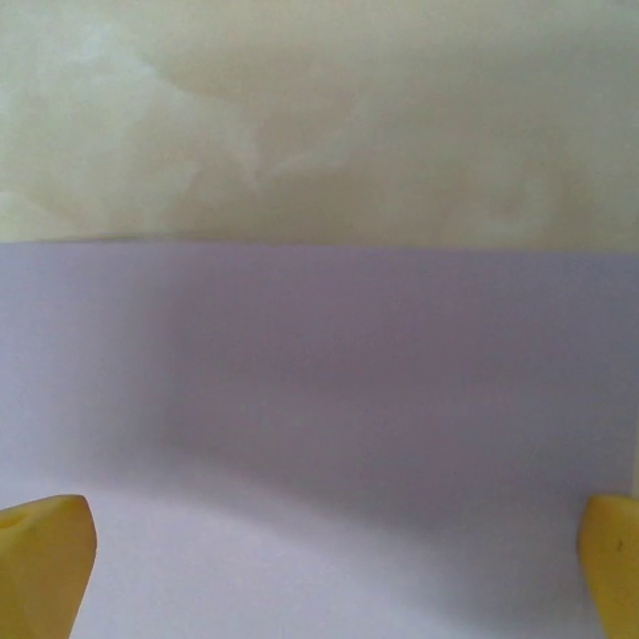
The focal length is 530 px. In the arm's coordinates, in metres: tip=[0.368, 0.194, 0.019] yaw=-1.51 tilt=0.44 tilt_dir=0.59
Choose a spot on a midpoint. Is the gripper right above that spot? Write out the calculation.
Midpoint: pixel (334, 566)
Spot straight below the gripper: (348, 501)
Offset right in the image ≈ -0.004 m
Offset up in the image ≈ -0.014 m
Image right, in the arm's axes = (cos(yaw), sin(yaw)) = (cos(-1.51), sin(-1.51)) = (0.061, -0.998)
Image up, in the arm's axes = (-sin(yaw), cos(yaw)) = (0.998, 0.061)
Move = offset right × image right + offset up × image up = -0.004 × (0.061, -0.998) + (-0.014) × (0.998, 0.061) = (-0.014, 0.003) m
New position = tip + move = (0.368, 0.194) + (-0.014, 0.003) = (0.354, 0.197) m
Length of the move = √((-0.014)² + 0.003²) = 0.014 m
Lined up (within 0.02 m)? 0.014 < 0.02, so yes
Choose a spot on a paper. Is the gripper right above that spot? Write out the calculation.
Paper: pixel (309, 374)
Spot straight below the gripper: (348, 501)
Offset right in the image ≈ -0.008 m
Offset up in the image ≈ 0.025 m
Image right, in the arm's axes = (cos(yaw), sin(yaw)) = (cos(-1.51), sin(-1.51)) = (0.061, -0.998)
Image up, in the arm's axes = (-sin(yaw), cos(yaw)) = (0.998, 0.061)
Move = offset right × image right + offset up × image up = -0.008 × (0.061, -0.998) + 0.025 × (0.998, 0.061) = (0.024, 0.010) m
New position = tip + move = (0.368, 0.194) + (0.024, 0.010) = (0.392, 0.204) m
Length of the move = √(0.024² + 0.010²) = 0.026 m
Lined up (within 0.02 m)? 0.026 ≥ 0.02, so no
